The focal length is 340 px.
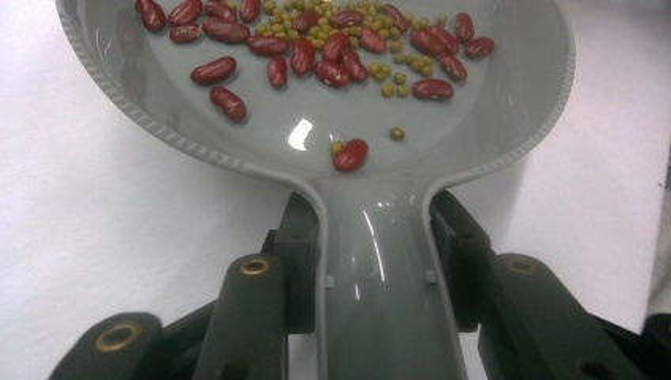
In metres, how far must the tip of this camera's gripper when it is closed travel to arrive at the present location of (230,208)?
0.064

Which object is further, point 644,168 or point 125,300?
point 644,168

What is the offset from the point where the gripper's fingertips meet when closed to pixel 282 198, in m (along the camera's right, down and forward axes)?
(-0.033, -0.004, 0.036)

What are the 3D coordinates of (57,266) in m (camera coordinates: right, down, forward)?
(-0.106, 0.029, 0.129)

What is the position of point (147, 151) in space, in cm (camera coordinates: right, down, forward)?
(-8.7, -1.8, 15.8)

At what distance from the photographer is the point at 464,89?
0.569 feet

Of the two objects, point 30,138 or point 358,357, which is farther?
point 30,138

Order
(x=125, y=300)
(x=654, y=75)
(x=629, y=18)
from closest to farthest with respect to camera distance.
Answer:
(x=125, y=300) < (x=654, y=75) < (x=629, y=18)

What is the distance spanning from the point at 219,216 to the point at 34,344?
7.4cm

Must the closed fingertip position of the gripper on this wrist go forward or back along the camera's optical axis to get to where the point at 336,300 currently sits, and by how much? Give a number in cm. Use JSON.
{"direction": "back", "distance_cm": 4.1}

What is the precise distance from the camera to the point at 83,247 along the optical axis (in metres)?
0.134

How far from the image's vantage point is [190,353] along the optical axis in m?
0.062

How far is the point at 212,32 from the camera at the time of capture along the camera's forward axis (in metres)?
0.165

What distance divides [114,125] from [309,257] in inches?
5.54

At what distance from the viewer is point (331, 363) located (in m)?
0.068

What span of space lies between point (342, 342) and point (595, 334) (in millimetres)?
43

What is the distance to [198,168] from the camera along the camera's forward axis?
0.157m

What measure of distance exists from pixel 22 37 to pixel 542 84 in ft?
0.822

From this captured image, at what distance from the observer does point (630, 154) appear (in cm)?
20.2

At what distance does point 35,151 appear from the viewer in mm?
150

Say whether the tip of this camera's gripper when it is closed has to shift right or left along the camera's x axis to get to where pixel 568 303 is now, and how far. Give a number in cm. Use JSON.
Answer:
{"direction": "right", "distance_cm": 3.1}

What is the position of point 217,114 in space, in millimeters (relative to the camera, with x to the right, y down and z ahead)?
(-49, -31, 143)

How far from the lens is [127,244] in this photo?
5.40 inches

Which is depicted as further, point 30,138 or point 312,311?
point 30,138

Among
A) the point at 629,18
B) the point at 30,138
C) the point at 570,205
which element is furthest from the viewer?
the point at 629,18

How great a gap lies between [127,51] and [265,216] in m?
0.081

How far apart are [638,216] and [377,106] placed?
15.1cm
